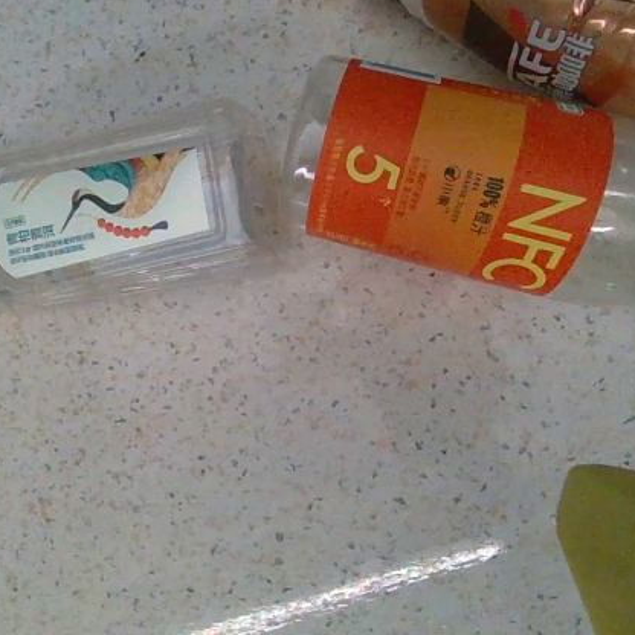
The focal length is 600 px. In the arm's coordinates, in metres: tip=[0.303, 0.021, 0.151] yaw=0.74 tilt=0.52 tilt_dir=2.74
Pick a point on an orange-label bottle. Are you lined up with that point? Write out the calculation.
Orange-label bottle: at (472, 180)
Spot straight below the gripper: (344, 366)
Error right in the image ≈ 0.041 m
Error up in the image ≈ 0.060 m
Image right, in the arm's axes = (cos(yaw), sin(yaw)) = (cos(0.74), sin(0.74)) = (0.738, 0.674)
Image up, in the arm's axes = (-sin(yaw), cos(yaw)) = (-0.674, 0.738)
Move = error right × image right + error up × image up = 0.041 × (0.738, 0.674) + 0.060 × (-0.674, 0.738) = (-0.010, 0.072) m
New position = tip + move = (0.303, 0.021) + (-0.010, 0.072) = (0.293, 0.093) m
Length of the move = √((-0.010)² + 0.072²) = 0.073 m
Lined up (within 0.02 m)? 0.073 ≥ 0.02, so no
